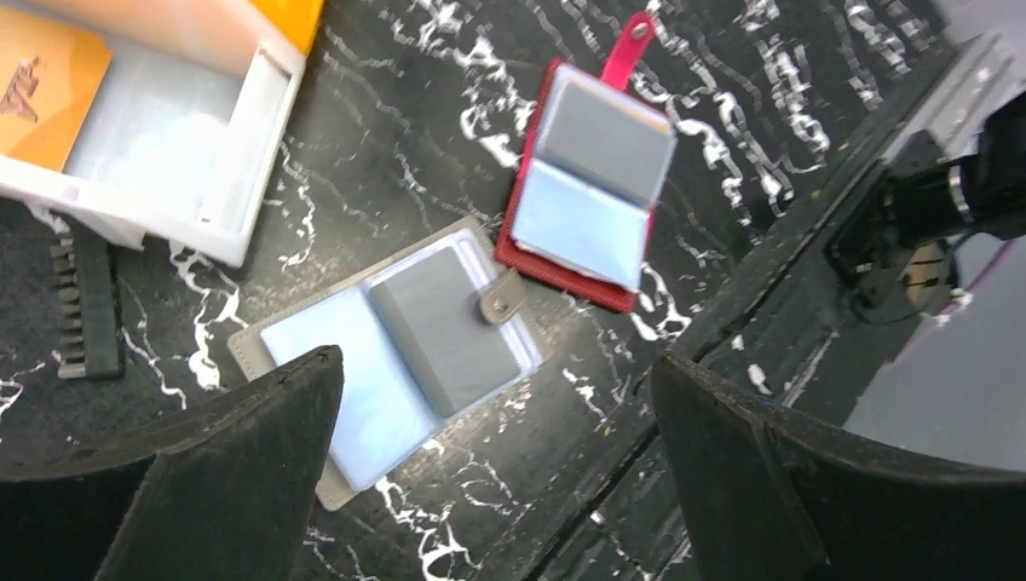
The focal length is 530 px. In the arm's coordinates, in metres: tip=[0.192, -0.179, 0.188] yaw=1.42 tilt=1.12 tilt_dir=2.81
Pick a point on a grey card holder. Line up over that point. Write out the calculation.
Grey card holder: pixel (425, 317)
Spot straight below the gripper: (399, 380)
Gap right in the picture ≈ 0.012 m
Gap up in the picture ≈ 0.035 m
Picture right, in the arm's axes = (cos(yaw), sin(yaw)) = (cos(1.42), sin(1.42)) = (0.150, 0.989)
Picture up, in the arm's axes = (-sin(yaw), cos(yaw)) = (-0.989, 0.150)
Move = gap right * picture right + gap up * picture up = 0.012 * (0.150, 0.989) + 0.035 * (-0.989, 0.150) = (-0.033, 0.017) m
New position = tip + move = (0.192, -0.179) + (-0.033, 0.017) = (0.159, -0.162) m
Length of the move = sqrt((-0.033)^2 + 0.017^2) = 0.037 m
Lined up to begin with (within 0.02 m)? 0.037 >= 0.02, so no
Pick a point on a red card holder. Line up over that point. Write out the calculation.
Red card holder: pixel (536, 266)
Spot straight below the gripper: (399, 380)
Gap right in the picture ≈ 0.084 m
Gap up in the picture ≈ 0.074 m
Picture right, in the arm's axes = (cos(yaw), sin(yaw)) = (cos(1.42), sin(1.42)) = (0.150, 0.989)
Picture up, in the arm's axes = (-sin(yaw), cos(yaw)) = (-0.989, 0.150)
Move = gap right * picture right + gap up * picture up = 0.084 * (0.150, 0.989) + 0.074 * (-0.989, 0.150) = (-0.061, 0.094) m
New position = tip + move = (0.192, -0.179) + (-0.061, 0.094) = (0.131, -0.085) m
Length of the move = sqrt((-0.061)^2 + 0.094^2) = 0.112 m
Lined up to begin with (within 0.02 m)? 0.112 >= 0.02, so no
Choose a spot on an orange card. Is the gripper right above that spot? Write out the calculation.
Orange card: pixel (55, 57)
Spot straight below the gripper: (399, 380)
Gap right in the picture ≈ -0.182 m
Gap up in the picture ≈ 0.157 m
Picture right, in the arm's axes = (cos(yaw), sin(yaw)) = (cos(1.42), sin(1.42)) = (0.150, 0.989)
Picture up, in the arm's axes = (-sin(yaw), cos(yaw)) = (-0.989, 0.150)
Move = gap right * picture right + gap up * picture up = -0.182 * (0.150, 0.989) + 0.157 * (-0.989, 0.150) = (-0.183, -0.156) m
New position = tip + move = (0.192, -0.179) + (-0.183, -0.156) = (0.009, -0.335) m
Length of the move = sqrt((-0.183)^2 + (-0.156)^2) = 0.240 m
Lined up (within 0.02 m)? 0.240 >= 0.02, so no
